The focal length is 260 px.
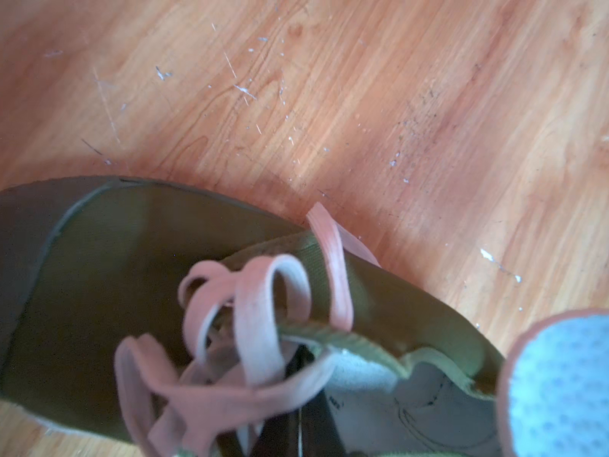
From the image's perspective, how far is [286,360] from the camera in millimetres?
78

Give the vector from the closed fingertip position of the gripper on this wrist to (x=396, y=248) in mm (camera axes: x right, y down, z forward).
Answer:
(63, -36, 74)

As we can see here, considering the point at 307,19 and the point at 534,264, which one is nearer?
the point at 307,19

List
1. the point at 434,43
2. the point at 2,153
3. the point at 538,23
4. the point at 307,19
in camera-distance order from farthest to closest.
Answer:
the point at 538,23 → the point at 434,43 → the point at 307,19 → the point at 2,153

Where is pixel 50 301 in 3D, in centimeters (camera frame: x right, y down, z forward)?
(-9.7, 2.6, 9.7)

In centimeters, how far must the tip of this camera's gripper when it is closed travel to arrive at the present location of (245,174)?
9.7

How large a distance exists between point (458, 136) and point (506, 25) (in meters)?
0.090

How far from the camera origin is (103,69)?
127 millimetres

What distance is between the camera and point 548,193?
0.664 ft

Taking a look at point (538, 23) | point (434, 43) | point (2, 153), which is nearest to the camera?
point (2, 153)

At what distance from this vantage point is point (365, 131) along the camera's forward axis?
0.163 m

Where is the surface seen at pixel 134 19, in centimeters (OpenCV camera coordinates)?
(-9.0, -10.3, 13.0)

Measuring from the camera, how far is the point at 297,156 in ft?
0.502

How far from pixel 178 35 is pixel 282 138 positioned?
0.075 metres

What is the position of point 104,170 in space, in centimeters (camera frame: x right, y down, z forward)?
(-10.3, -2.8, 12.9)

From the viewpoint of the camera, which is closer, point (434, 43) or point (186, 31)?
point (186, 31)

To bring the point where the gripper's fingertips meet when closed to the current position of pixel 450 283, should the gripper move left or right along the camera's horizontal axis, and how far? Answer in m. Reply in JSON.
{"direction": "right", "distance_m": 0.103}

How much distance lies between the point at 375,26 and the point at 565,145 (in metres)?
0.177

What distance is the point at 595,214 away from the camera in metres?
0.215

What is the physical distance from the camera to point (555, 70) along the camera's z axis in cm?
20.0

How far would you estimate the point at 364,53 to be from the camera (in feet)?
0.528

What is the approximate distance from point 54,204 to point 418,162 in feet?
0.634

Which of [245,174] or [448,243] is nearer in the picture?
[245,174]

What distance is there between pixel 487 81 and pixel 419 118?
0.064 m

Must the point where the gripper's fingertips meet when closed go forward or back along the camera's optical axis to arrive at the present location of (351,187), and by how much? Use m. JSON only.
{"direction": "forward", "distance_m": 0.065}

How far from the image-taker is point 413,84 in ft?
0.558

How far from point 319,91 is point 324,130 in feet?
0.072
